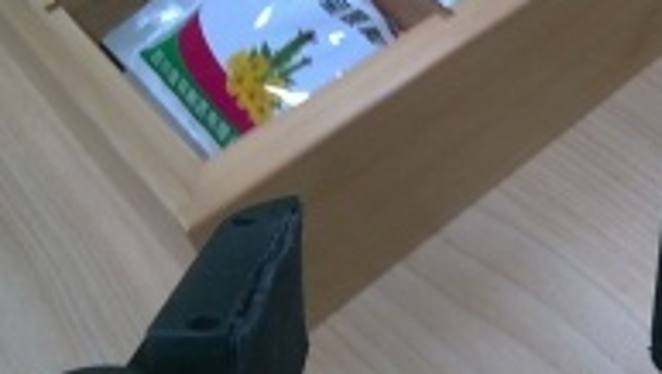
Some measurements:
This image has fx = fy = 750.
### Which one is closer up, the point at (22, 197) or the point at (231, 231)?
The point at (231, 231)

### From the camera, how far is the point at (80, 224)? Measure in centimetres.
24.7 cm

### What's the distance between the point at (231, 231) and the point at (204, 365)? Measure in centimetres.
2.6 cm

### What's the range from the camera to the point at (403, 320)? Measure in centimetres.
21.4 cm

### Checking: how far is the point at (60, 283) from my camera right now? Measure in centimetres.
23.6 cm

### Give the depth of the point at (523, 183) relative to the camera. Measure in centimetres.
23.5 cm

